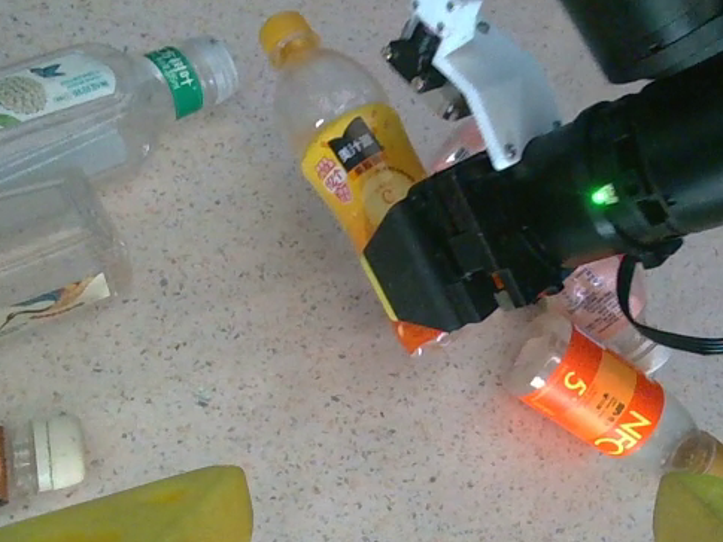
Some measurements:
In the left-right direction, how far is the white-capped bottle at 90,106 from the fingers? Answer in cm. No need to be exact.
Around 19 cm left.
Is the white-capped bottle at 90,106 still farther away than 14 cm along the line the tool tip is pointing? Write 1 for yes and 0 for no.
1
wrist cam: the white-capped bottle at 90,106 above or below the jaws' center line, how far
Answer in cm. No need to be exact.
Moving 2 cm up aligns it.
